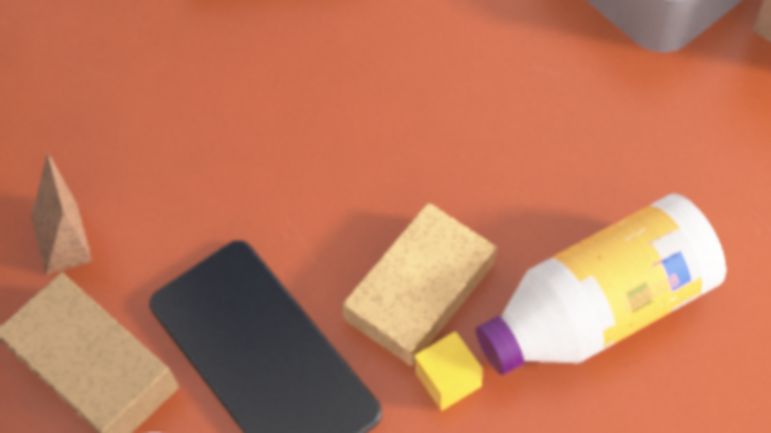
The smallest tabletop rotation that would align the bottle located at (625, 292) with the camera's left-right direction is 29 degrees.
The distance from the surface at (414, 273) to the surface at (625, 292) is 12.0 cm.
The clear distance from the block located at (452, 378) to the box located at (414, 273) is 0.5 cm.
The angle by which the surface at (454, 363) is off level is 0 degrees.
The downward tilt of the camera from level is 61 degrees.
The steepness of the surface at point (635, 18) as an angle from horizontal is 90 degrees.
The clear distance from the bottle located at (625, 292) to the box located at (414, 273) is 2.3 cm.
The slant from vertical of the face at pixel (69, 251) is 0 degrees.
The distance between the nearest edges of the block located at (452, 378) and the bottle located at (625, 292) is 0.8 cm.
